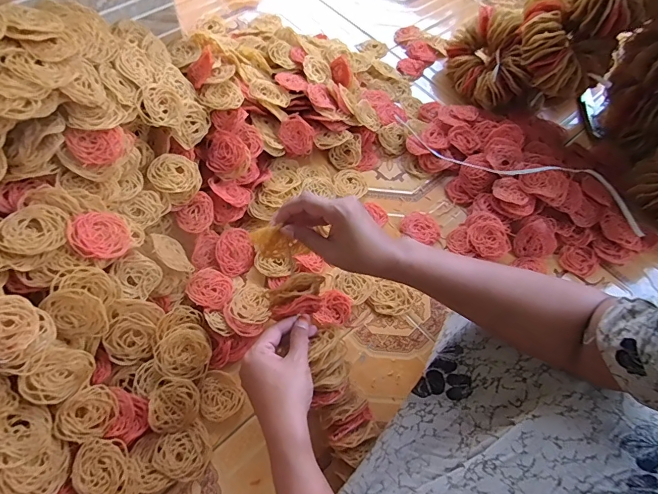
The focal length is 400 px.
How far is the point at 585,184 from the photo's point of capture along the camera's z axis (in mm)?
670

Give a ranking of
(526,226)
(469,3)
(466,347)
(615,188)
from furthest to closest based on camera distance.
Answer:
1. (469,3)
2. (615,188)
3. (526,226)
4. (466,347)

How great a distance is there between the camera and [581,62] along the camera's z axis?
0.668 metres

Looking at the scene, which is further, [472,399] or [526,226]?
[526,226]

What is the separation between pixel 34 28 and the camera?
1.409 ft

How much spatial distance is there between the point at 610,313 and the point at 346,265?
0.245 m

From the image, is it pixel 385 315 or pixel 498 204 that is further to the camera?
pixel 498 204

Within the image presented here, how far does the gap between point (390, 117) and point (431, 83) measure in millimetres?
184

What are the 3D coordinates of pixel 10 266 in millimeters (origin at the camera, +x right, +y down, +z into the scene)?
(-330, 20, 413)

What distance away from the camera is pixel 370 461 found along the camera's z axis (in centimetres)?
42.1

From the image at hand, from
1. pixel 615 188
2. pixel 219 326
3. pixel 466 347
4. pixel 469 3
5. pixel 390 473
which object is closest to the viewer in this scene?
pixel 390 473

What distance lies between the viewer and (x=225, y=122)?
1.972 feet

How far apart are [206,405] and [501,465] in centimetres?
33.8

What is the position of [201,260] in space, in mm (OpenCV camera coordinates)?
(-180, 20, 562)

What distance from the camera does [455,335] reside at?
1.561 ft

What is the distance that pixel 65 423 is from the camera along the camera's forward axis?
0.426 meters

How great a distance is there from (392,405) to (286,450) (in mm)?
212

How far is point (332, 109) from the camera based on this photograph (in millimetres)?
671

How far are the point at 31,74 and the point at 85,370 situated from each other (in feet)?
1.047

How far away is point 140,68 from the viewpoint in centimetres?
54.0

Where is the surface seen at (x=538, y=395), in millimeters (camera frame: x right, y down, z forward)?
(216, 153, 412)

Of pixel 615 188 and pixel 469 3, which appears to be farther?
pixel 469 3

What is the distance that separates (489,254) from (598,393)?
0.249 metres
